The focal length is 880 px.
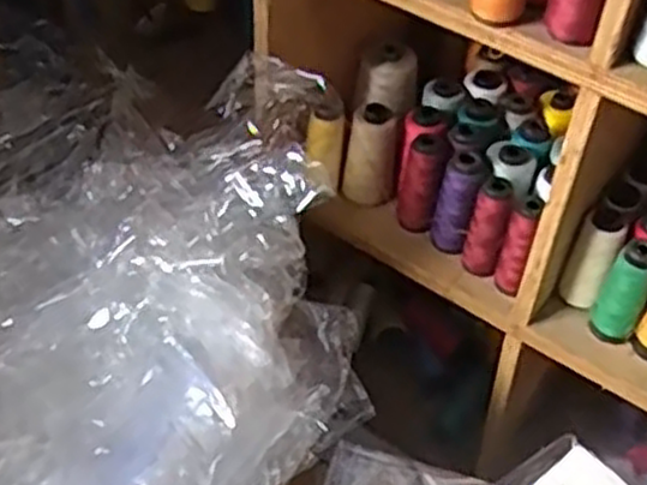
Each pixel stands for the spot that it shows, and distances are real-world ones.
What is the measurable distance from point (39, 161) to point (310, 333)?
1.188ft

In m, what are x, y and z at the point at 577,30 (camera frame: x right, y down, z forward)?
(0.198, -0.165, 0.680)

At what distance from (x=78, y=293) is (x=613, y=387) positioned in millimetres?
523

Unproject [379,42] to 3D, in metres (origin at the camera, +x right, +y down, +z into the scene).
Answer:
(0.065, -0.231, 1.017)

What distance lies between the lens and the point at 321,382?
2.625 feet

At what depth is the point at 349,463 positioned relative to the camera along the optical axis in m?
0.606

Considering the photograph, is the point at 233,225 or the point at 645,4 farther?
the point at 233,225

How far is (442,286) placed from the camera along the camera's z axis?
955 millimetres

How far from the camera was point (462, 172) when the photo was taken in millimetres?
896

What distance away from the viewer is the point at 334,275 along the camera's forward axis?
125.5 cm

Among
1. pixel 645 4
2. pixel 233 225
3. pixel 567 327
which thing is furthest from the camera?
pixel 567 327

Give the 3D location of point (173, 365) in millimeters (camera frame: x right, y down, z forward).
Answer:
(-134, 110, 796)

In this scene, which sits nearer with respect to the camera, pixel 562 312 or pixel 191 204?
pixel 191 204

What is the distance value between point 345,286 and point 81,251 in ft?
1.644

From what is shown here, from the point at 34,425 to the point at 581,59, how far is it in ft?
1.846

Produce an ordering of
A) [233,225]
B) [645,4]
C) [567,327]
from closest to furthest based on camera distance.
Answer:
[645,4] → [233,225] → [567,327]

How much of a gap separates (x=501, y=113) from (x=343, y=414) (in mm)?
391

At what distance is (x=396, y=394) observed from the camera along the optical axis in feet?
3.899

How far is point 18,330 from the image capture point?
0.790m

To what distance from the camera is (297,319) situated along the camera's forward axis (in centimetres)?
85.7

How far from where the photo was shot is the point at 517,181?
2.955ft

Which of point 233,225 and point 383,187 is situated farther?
point 383,187

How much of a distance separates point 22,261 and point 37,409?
162 millimetres
